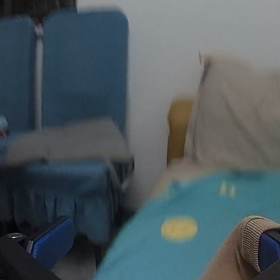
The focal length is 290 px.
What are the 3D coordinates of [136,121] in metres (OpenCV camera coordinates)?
(-0.014, -0.071, 1.129)

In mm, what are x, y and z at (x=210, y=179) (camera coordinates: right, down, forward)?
(171, 96, 687)

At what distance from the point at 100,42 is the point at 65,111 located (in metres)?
0.309

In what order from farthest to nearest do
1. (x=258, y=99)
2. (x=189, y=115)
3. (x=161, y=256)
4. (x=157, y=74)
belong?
(x=157, y=74), (x=189, y=115), (x=258, y=99), (x=161, y=256)

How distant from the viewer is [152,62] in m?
1.056

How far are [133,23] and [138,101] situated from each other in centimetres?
30.7

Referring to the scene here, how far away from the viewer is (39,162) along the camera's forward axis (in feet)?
2.562

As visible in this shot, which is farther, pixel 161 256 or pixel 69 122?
pixel 69 122

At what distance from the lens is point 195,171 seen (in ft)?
2.391

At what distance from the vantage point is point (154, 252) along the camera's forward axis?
455mm

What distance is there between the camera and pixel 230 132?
0.803 meters

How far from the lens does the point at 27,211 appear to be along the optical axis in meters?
0.849

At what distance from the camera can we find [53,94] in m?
1.125

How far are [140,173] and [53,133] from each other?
400mm

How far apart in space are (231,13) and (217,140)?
1.568ft

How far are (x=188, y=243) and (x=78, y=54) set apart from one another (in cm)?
86.4

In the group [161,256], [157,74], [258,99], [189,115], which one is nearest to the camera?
[161,256]

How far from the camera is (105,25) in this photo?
1050 mm

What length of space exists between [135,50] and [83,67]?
21.2 cm

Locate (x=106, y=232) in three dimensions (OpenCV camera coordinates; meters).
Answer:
(-0.106, 0.283, 0.842)

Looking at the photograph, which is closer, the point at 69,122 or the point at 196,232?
the point at 196,232

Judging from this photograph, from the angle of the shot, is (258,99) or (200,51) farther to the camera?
(200,51)

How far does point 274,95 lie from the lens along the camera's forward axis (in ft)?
2.571
